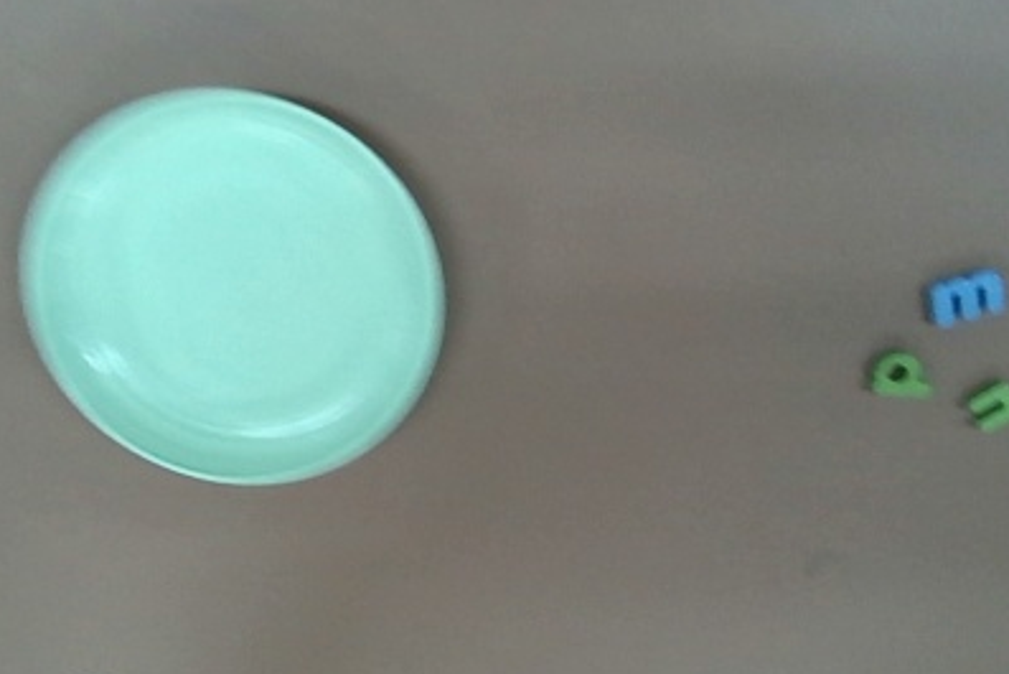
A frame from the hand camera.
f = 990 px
How far into the scene is the green plate, counting from the camera? Approx. 50.1 centimetres
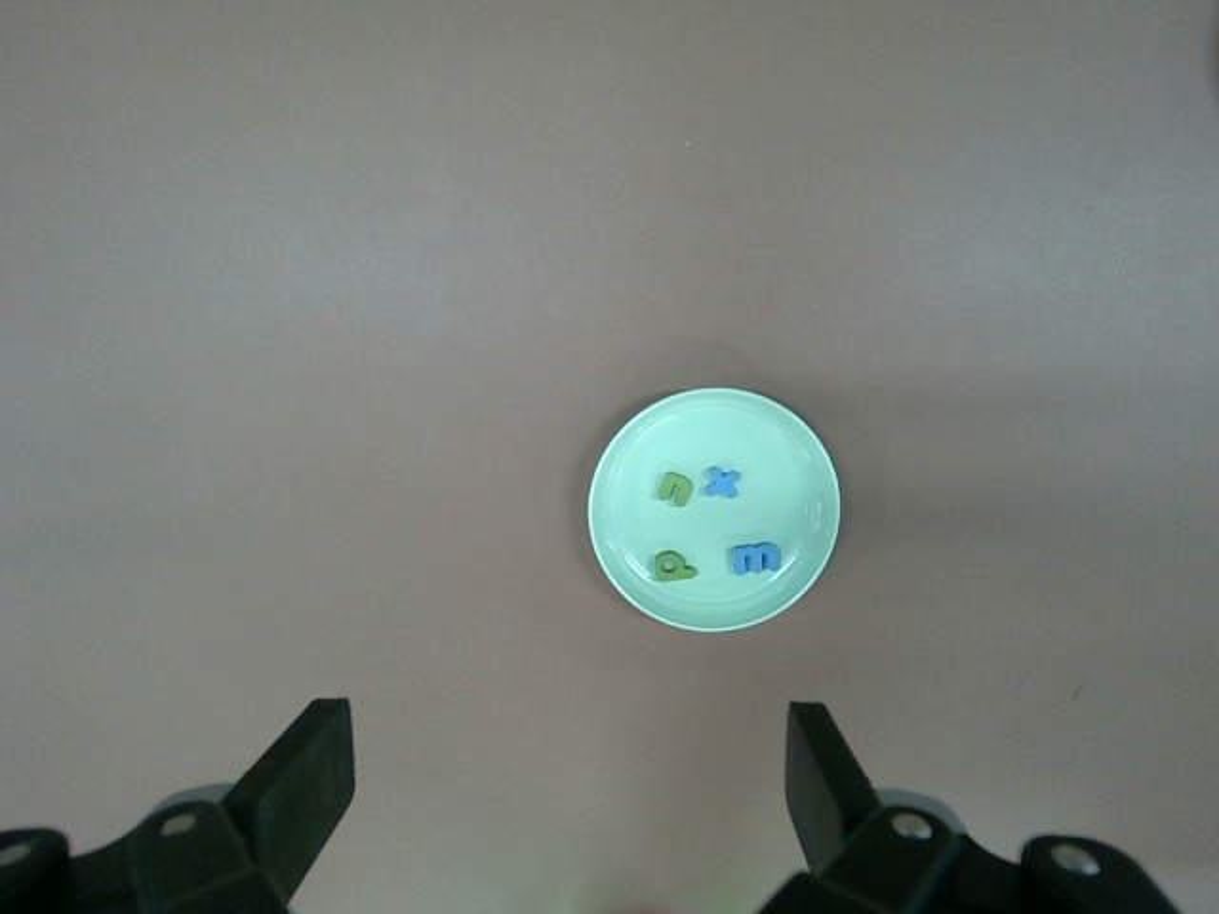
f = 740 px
How far into the scene is the green plate, counting from the camera? Approx. 60.9 centimetres
